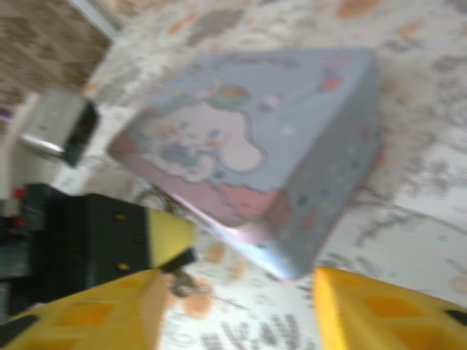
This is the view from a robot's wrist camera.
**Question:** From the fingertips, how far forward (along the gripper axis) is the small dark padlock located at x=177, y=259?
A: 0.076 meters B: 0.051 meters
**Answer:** A

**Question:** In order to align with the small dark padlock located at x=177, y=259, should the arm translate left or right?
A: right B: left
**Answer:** B

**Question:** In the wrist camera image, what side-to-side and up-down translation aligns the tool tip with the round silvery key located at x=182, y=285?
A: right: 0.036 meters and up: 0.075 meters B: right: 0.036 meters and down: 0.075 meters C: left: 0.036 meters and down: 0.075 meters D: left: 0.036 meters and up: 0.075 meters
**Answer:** C

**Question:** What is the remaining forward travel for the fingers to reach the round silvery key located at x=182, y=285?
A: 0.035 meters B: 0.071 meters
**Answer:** B

